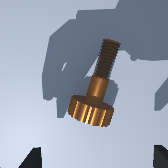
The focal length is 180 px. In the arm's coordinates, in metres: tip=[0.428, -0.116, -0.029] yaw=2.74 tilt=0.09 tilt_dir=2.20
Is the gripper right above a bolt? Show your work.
Bolt: pixel (96, 90)
Going straight down, the gripper lands at: (89, 129)
Error right in the image ≈ 0.003 m
Error up in the image ≈ 0.044 m
Image right, in the arm's axes = (cos(yaw), sin(yaw)) = (cos(2.74), sin(2.74)) = (-0.920, 0.391)
Image up, in the arm's axes = (-sin(yaw), cos(yaw)) = (-0.391, -0.920)
Move = error right · image right + error up · image up = 0.003 · (-0.920, 0.391) + 0.044 · (-0.391, -0.920) = (-0.020, -0.039) m
New position = tip + move = (0.428, -0.116) + (-0.020, -0.039) = (0.408, -0.155) m
Distance to move = √((-0.020)² + (-0.039)²) = 0.044 m
Lined up (within 0.02 m)? 0.044 ≥ 0.02, so no
